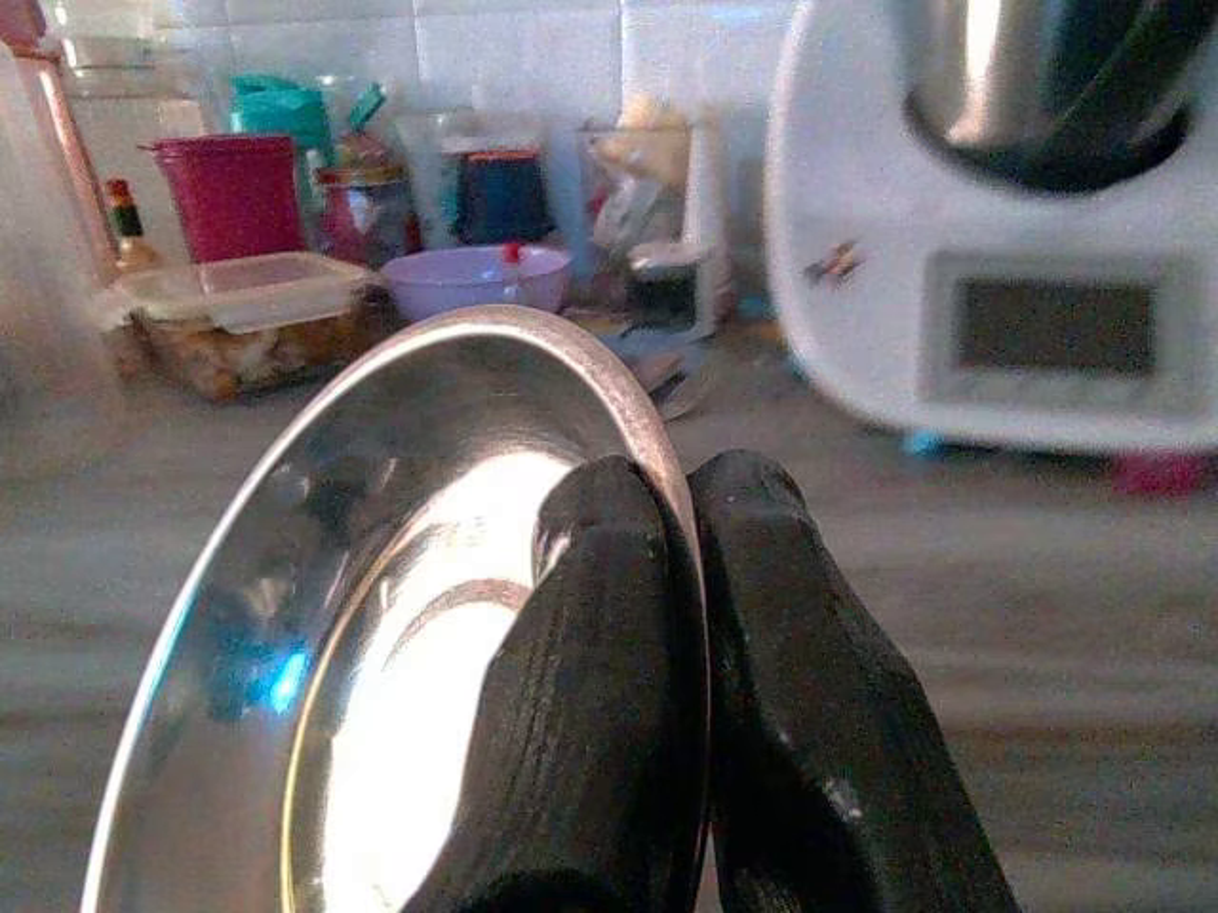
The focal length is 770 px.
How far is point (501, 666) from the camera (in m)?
0.066
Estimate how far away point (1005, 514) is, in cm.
32.4
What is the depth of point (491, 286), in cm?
52.8
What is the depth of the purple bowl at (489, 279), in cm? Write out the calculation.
Physical size ≈ 12.9 cm
Opposite edges: (390, 287), (570, 274)
Size in the image = √((570 − 390)² + (287 − 274)²) = 180 px
Distance from the camera = focal length × physical size / size in the image = 770 × 12.9 / 180 = 55.2 cm
